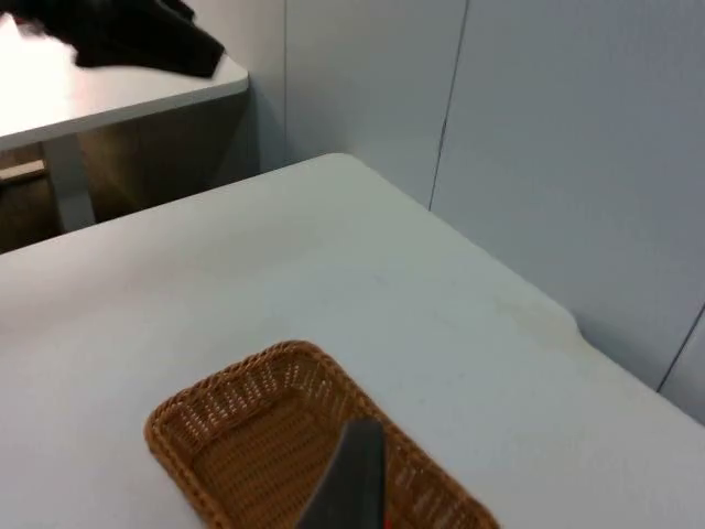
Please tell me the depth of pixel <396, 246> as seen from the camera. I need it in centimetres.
94.1 cm from the camera.
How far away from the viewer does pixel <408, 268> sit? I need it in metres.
It's about 0.904 m away.
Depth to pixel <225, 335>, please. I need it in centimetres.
77.6 cm or so.
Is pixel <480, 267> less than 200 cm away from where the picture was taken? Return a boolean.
True
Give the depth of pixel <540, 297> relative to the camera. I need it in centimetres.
Pixel <540, 297> sits about 88.2 cm away.
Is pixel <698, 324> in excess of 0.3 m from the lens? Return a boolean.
True
